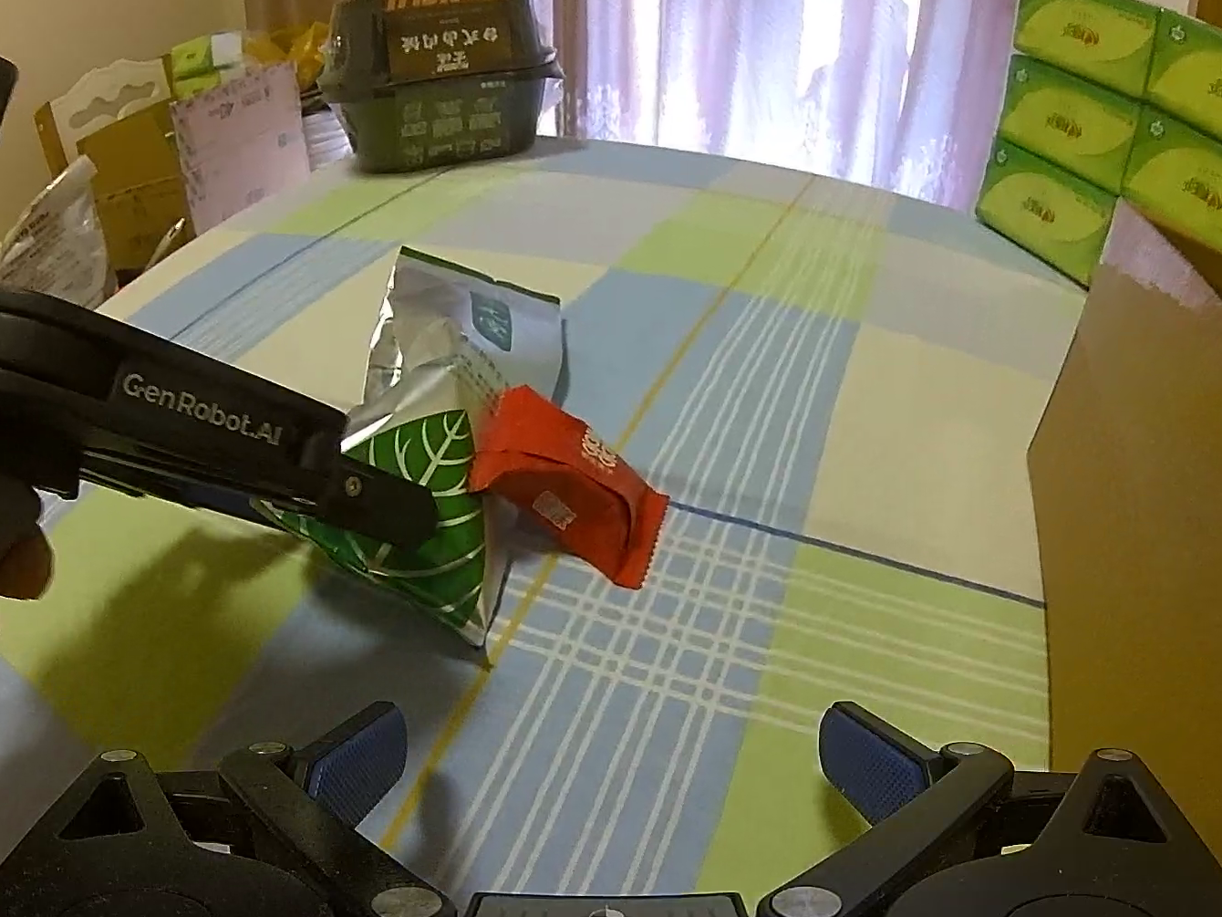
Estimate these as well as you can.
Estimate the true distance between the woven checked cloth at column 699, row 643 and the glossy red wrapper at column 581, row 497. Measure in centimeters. 5.9
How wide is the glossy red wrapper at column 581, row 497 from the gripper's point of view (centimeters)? 3.3
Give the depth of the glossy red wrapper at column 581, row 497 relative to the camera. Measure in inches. 8.5
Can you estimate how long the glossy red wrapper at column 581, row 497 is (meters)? 0.072
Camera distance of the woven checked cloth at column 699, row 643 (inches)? 8.0
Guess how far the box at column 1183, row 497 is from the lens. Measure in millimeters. 122
